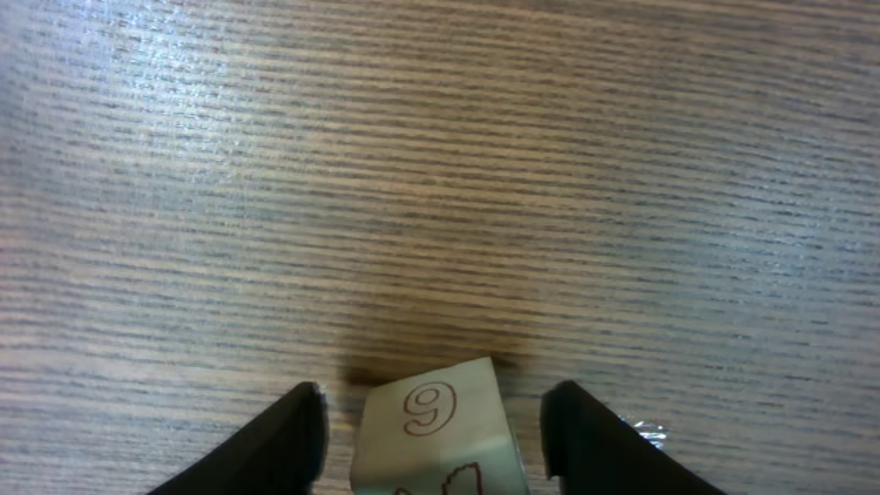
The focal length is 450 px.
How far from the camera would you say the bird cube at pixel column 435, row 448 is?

81 mm.

